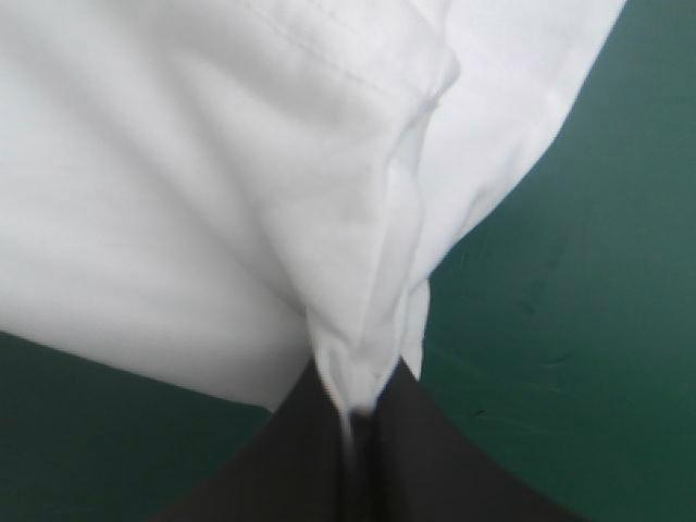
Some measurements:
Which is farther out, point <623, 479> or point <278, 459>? Point <623, 479>.
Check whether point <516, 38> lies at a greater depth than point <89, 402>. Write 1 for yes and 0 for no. 0
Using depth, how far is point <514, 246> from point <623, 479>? 0.091 m.
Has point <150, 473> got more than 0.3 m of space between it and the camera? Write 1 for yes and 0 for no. 0
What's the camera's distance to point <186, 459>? 0.186 m.
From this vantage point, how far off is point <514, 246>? 0.159 m.
